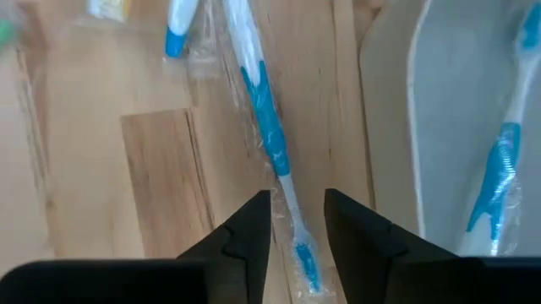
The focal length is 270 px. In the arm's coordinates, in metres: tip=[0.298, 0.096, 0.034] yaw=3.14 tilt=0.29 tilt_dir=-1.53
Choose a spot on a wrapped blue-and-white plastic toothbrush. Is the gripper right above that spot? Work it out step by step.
Wrapped blue-and-white plastic toothbrush: at (270, 134)
Spot straight below the gripper: (296, 180)
Offset right in the image ≈ -0.014 m
Offset up in the image ≈ 0.025 m
Image right, in the arm's axes = (cos(yaw), sin(yaw)) = (cos(3.14), sin(3.14)) = (-1.000, 0.002)
Image up, in the arm's axes = (-sin(yaw), cos(yaw)) = (-0.002, -1.000)
Move = offset right × image right + offset up × image up = -0.014 × (-1.000, 0.002) + 0.025 × (-0.002, -1.000) = (0.014, -0.025) m
New position = tip + move = (0.298, 0.096) + (0.014, -0.025) = (0.312, 0.071) m
Length of the move = √(0.014² + (-0.025)²) = 0.029 m
Lined up (within 0.02 m)? 0.029 ≥ 0.02, so no
